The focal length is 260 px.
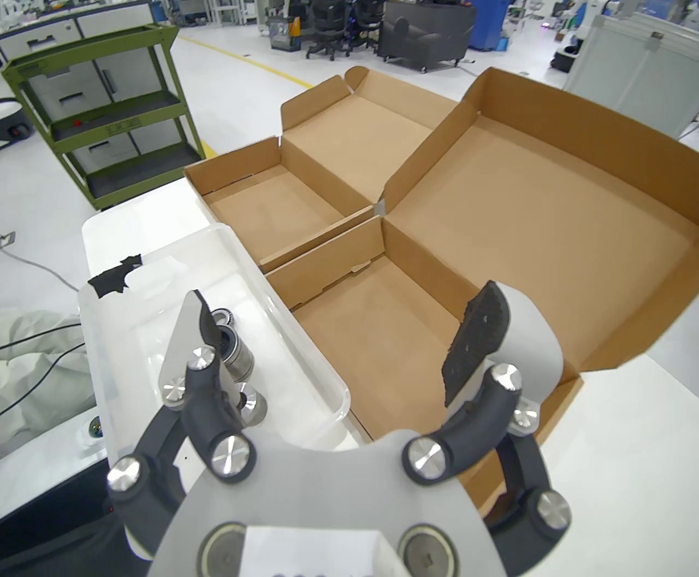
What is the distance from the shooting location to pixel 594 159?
0.278 meters

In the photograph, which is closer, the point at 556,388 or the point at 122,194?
the point at 556,388

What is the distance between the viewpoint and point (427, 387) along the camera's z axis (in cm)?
31.3

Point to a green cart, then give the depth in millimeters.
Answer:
[98,109], 1278 millimeters

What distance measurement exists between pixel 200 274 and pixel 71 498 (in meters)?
0.541

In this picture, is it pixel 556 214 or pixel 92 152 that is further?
pixel 92 152

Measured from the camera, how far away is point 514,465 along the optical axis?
2.84 inches

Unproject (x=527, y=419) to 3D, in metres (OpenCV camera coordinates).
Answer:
(0.056, 0.043, 0.074)

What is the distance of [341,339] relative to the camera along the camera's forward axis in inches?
13.95

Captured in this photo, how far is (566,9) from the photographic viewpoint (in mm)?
3054

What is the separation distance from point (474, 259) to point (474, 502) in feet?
0.822

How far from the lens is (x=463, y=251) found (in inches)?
13.10

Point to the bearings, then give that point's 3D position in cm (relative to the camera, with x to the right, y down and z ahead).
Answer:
(234, 350), at (-11.7, 8.3, 28.6)

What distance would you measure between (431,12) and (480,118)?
3143 mm

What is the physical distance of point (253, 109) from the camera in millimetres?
2182

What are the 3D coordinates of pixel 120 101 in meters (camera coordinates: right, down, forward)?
(-1.184, -0.938, 1.325)

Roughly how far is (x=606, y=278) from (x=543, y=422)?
0.166 metres

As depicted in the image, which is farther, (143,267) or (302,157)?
(302,157)

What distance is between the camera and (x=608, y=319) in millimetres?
251
